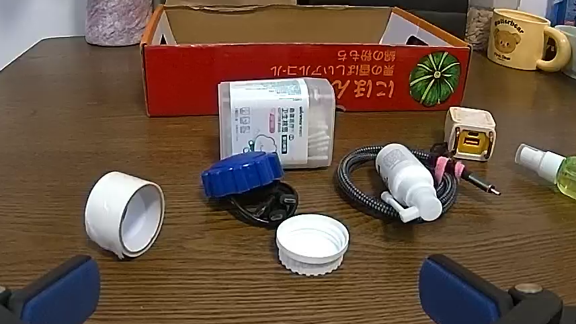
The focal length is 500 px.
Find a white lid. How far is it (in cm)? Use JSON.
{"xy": [312, 243], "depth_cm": 27.6}
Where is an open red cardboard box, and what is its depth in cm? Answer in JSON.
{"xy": [239, 62], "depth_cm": 46.3}
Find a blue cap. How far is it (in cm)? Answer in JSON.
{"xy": [244, 175], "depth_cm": 31.4}
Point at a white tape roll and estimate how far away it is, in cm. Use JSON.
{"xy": [124, 215], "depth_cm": 28.8}
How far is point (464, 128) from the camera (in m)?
0.398
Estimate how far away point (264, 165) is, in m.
0.319
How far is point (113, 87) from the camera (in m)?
0.557
